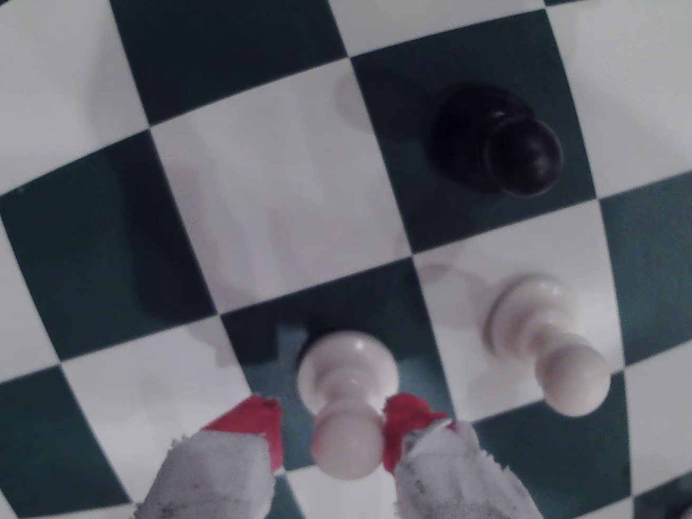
Looking at this photo, is the black pawn at column 499, row 139 farther from the camera than pixel column 551, row 256? Yes or no?
Answer:
no
Looking at this photo, is the white pawn at column 346, row 401 farther from the camera than pixel column 685, row 482? Yes or no?
Answer:
no
How far is the black pawn at column 499, row 139 from the white pawn at column 346, row 401? No need to be exact.
Answer:
46 millimeters
Estimate how far pixel column 551, row 256 lies from pixel column 43, row 351 in the physical scene. No need to be exact.
Answer:
99 millimeters
